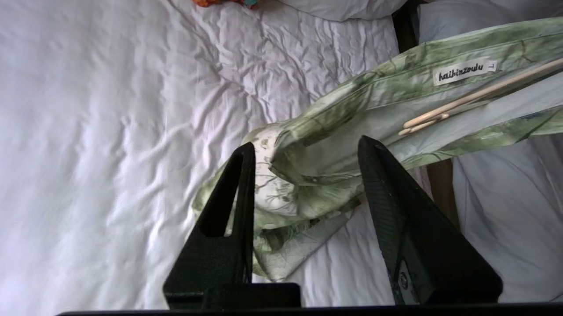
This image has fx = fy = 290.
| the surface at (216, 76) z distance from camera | 27 in. |
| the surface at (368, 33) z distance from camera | 40 in. |
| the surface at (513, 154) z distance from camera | 48 in. |
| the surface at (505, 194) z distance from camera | 47 in. |
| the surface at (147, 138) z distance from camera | 21 in. |
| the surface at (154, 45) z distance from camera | 25 in. |
